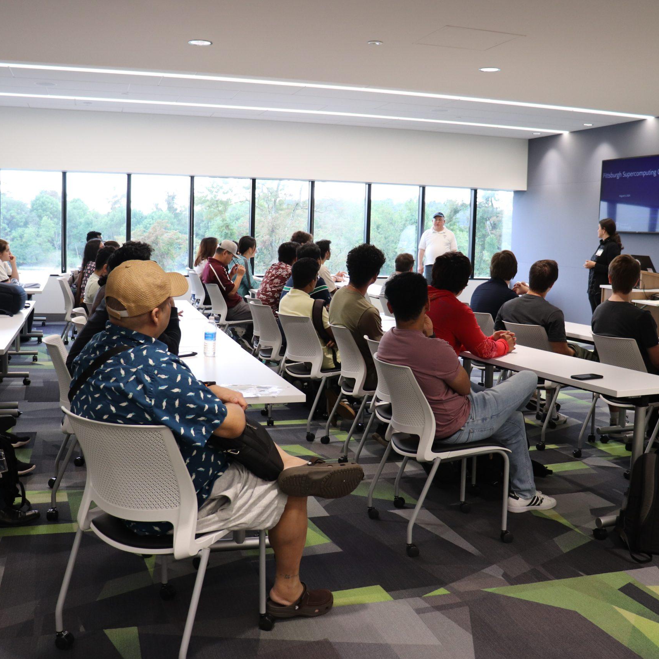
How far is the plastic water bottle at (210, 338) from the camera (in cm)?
415.4
